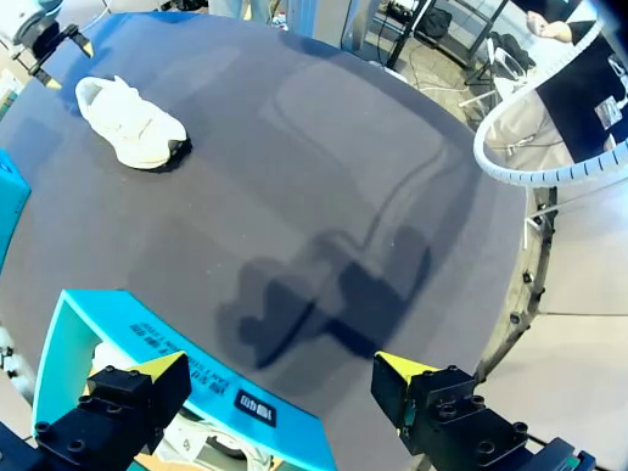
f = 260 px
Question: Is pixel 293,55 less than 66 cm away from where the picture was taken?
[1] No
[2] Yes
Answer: 2

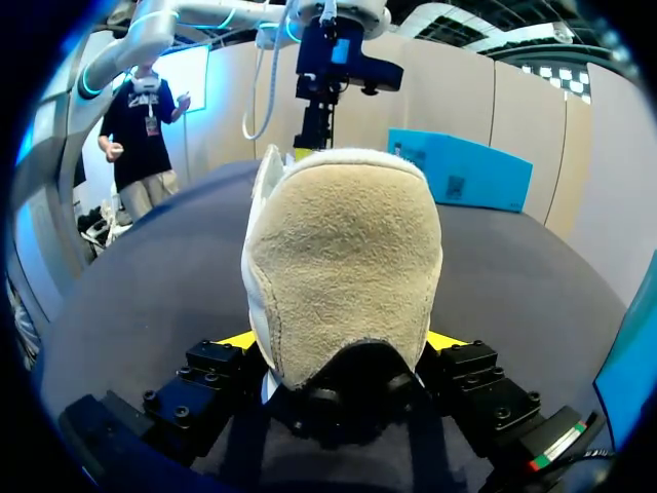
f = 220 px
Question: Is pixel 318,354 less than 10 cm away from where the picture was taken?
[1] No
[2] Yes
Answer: 2

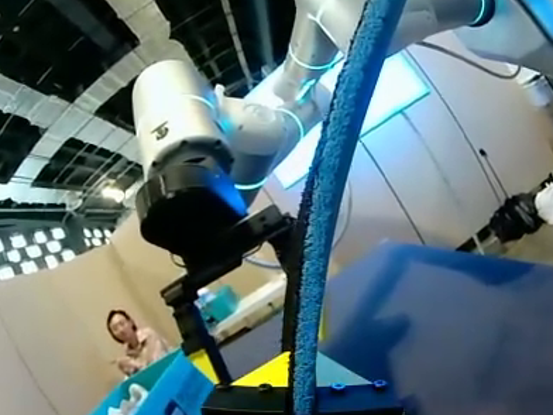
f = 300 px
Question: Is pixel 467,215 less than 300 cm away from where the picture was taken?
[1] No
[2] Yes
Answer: 2

